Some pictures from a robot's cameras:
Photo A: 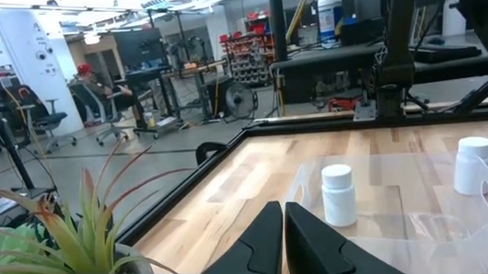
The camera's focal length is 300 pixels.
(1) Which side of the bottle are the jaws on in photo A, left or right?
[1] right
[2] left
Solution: 2
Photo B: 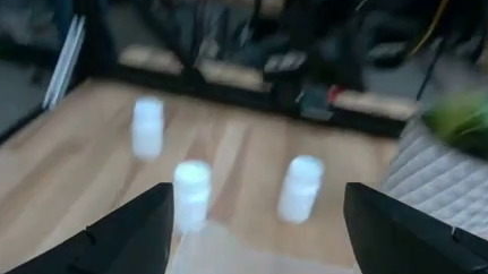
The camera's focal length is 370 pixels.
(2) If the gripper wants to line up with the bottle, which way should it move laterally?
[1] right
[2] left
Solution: 2
